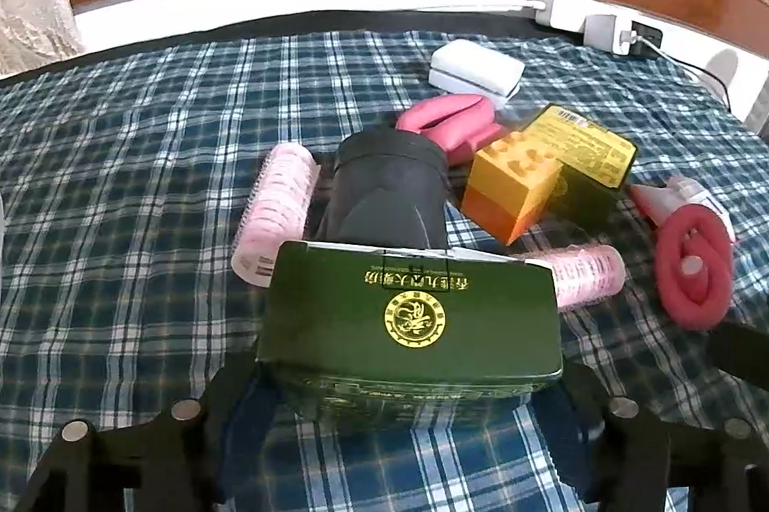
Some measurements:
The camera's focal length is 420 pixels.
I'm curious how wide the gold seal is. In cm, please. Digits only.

1.3

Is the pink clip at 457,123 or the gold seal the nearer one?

gold seal

